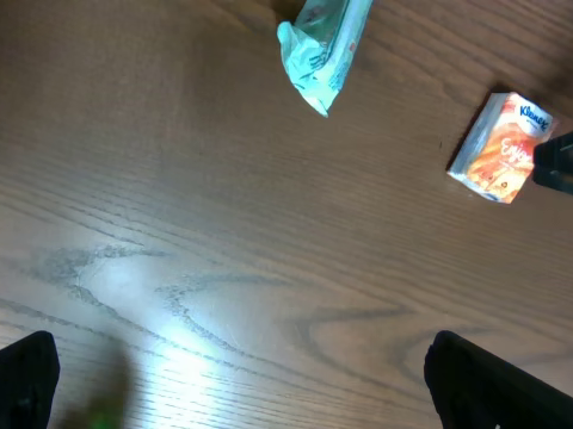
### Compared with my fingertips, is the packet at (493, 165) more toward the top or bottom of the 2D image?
top

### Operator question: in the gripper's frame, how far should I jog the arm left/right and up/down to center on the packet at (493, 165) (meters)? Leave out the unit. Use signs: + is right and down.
0.200, 0.026

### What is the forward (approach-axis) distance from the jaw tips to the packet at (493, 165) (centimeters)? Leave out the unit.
22.1

